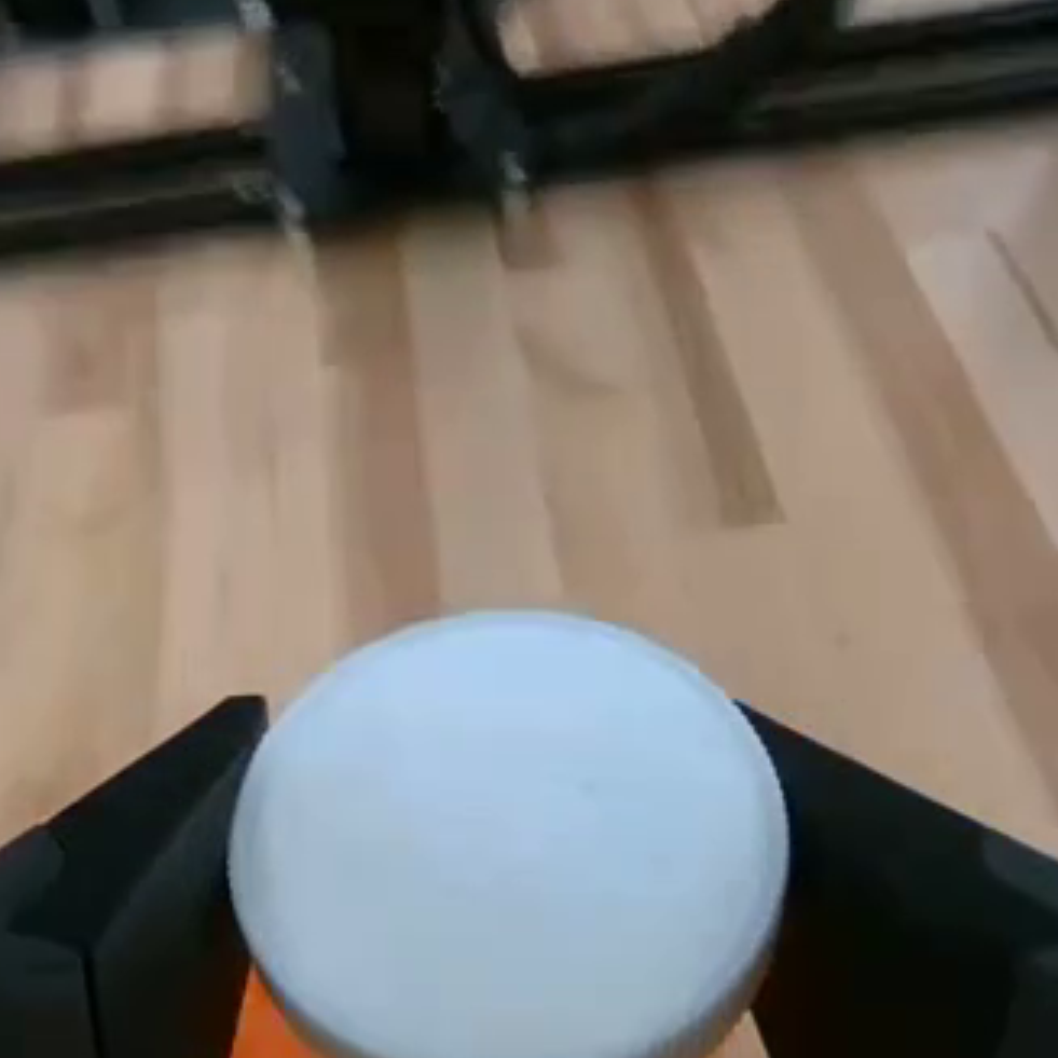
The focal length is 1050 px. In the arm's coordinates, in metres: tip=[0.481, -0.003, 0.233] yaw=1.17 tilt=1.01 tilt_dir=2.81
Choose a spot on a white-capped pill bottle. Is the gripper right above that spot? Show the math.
White-capped pill bottle: pixel (509, 823)
Spot straight below the gripper: (492, 748)
Offset right in the picture ≈ 0.001 m
Offset up in the picture ≈ -0.018 m
Picture right, in the arm's axes = (cos(yaw), sin(yaw)) = (cos(1.17), sin(1.17)) = (0.390, 0.921)
Picture up, in the arm's axes = (-sin(yaw), cos(yaw)) = (-0.921, 0.390)
Move = offset right * picture right + offset up * picture up = 0.001 * (0.390, 0.921) + (-0.018) * (-0.921, 0.390) = (0.017, -0.006) m
New position = tip + move = (0.481, -0.003) + (0.017, -0.006) = (0.498, -0.009) m
Length of the move = sqrt(0.017^2 + (-0.006)^2) = 0.018 m
Lined up (within 0.02 m)? 0.018 < 0.02, so yes
